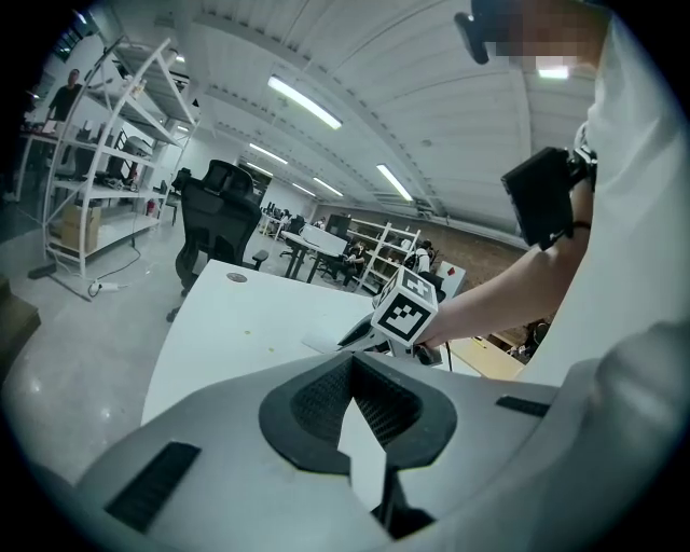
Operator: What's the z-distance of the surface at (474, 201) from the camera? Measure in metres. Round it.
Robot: 2.61 metres
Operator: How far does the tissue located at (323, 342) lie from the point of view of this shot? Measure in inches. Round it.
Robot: 13 inches
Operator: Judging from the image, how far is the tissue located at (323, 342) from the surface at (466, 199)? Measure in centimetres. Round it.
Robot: 383 centimetres
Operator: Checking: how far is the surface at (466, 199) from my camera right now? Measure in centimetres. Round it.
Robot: 276 centimetres
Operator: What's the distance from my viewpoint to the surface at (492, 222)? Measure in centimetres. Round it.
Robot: 287 centimetres
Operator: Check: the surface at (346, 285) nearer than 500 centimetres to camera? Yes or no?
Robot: Yes
